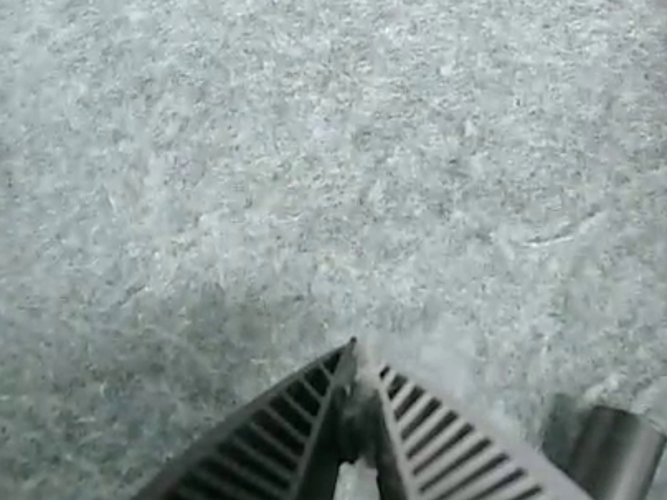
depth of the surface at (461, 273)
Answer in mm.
The surface at (461, 273) sits 192mm from the camera.
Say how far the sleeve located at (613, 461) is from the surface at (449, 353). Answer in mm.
The actual distance between the sleeve located at (613, 461) and the surface at (449, 353) is close to 46mm.
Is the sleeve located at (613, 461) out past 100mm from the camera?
Yep.
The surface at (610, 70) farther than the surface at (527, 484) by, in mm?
From the viewpoint, the surface at (610, 70) is farther than the surface at (527, 484) by approximately 124mm.
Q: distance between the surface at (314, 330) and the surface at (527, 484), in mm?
The surface at (314, 330) and the surface at (527, 484) are 102mm apart.
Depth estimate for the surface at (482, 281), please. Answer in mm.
From where the picture was taken, the surface at (482, 281) is about 190mm away.
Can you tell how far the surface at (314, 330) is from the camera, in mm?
From the viewpoint of this photo, the surface at (314, 330) is 189mm away.
